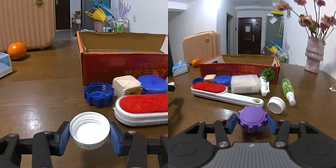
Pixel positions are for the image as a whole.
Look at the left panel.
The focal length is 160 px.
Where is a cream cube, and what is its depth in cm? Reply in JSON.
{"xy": [126, 83], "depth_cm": 28.3}
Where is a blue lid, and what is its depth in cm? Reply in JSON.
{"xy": [99, 93], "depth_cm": 29.2}
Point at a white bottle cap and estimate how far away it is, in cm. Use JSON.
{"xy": [89, 131], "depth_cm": 13.8}
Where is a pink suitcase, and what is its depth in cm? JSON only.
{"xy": [15, 17], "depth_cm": 46.6}
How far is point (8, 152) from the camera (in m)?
0.070
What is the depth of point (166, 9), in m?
1.193
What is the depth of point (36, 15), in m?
0.479
